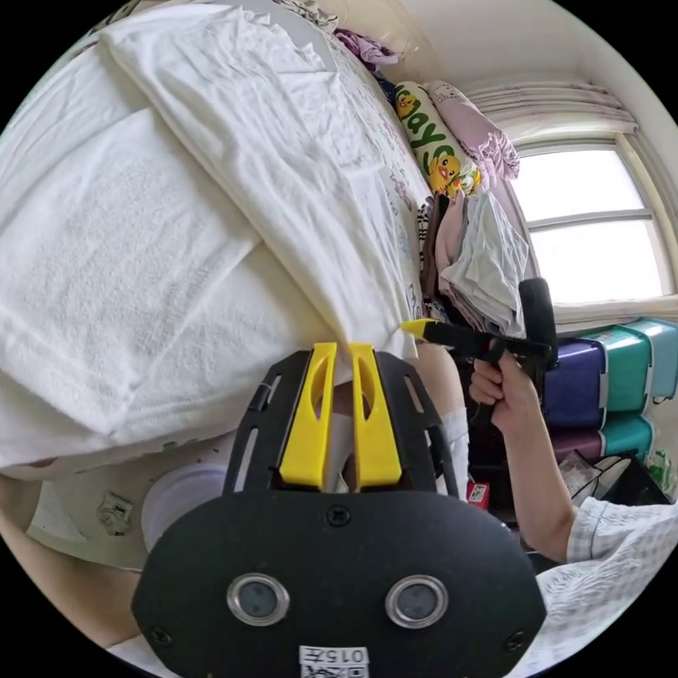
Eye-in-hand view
The image puts point column 289, row 439 at a depth of 2.8 inches.
The direct distance between point column 470, row 155 and point column 191, row 364 works out to 61.3 inches.
The range from the camera to point column 470, row 155 is 34.9 inches.
The distance between the lens and point column 381, row 163 is 14.9 inches.
The camera's distance to point column 191, row 364 comes out to 4.4 inches.
In the depth comparison of point column 206, row 356 and point column 456, row 309, the closer one is point column 206, row 356.
The z-distance from the camera to point column 510, row 187 is 47.9 inches.
A straight line from point column 456, row 309 to point column 289, row 439 would be 24.5 inches long.
